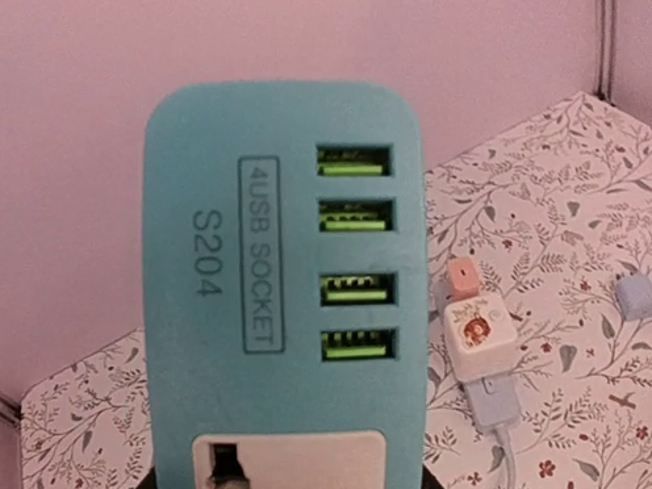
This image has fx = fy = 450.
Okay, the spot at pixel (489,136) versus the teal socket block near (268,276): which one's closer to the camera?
teal socket block near (268,276)
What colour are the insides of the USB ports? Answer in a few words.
Bright green
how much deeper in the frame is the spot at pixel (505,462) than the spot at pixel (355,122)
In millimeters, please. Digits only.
283
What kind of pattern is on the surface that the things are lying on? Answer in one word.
Floral
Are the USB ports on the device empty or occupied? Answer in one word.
Empty
